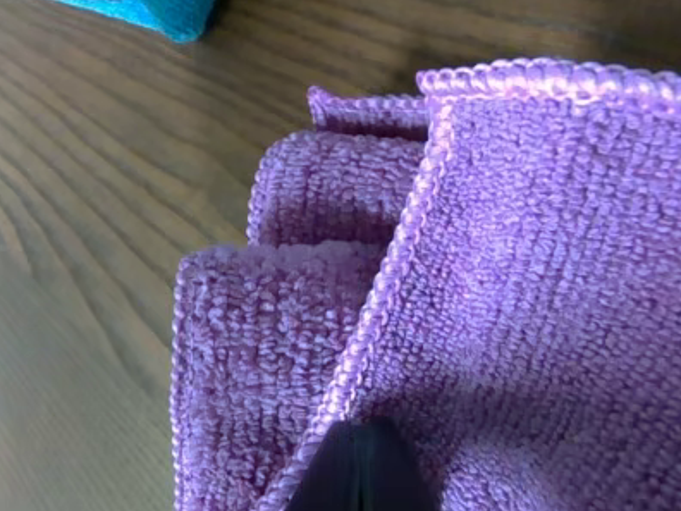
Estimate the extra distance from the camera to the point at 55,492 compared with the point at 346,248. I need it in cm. 11.6
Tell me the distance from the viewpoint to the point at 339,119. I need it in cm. 11.5
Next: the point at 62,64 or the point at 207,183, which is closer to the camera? point at 207,183
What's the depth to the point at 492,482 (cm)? 9.2
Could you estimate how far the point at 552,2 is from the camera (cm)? 11.3
